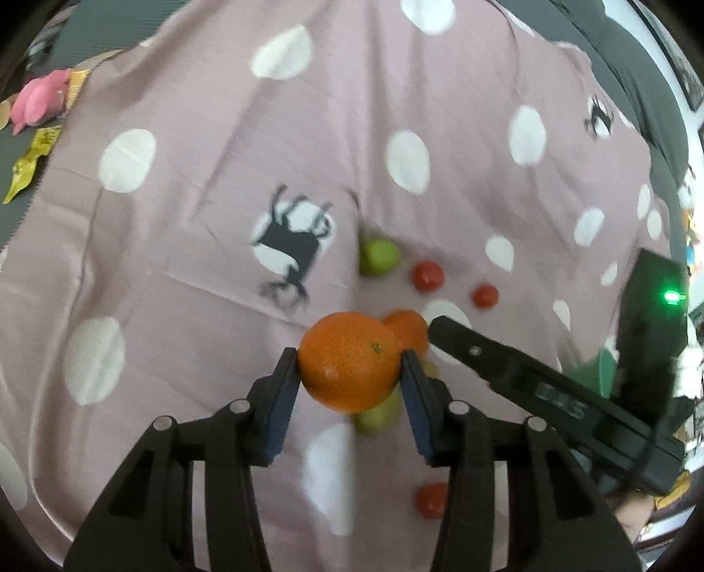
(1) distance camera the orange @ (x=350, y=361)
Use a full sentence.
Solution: In camera coordinates, the orange @ (x=350, y=361) has a depth of 9.7 centimeters.
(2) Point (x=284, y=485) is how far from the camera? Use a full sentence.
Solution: The distance from the camera to point (x=284, y=485) comes out to 12.8 centimeters.
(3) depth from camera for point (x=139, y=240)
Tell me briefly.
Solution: Point (x=139, y=240) appears at a camera distance of 17.4 centimeters.
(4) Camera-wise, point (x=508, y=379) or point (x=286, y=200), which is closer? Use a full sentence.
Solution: Of point (x=508, y=379) and point (x=286, y=200), the camera is closer to point (x=508, y=379).
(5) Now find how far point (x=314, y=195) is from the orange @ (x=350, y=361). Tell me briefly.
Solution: distance from the orange @ (x=350, y=361) to point (x=314, y=195) is roughly 17.8 centimeters
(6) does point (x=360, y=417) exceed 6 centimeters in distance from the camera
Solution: Yes
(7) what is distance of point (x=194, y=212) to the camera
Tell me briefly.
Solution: The picture puts point (x=194, y=212) at a depth of 19.6 centimeters.
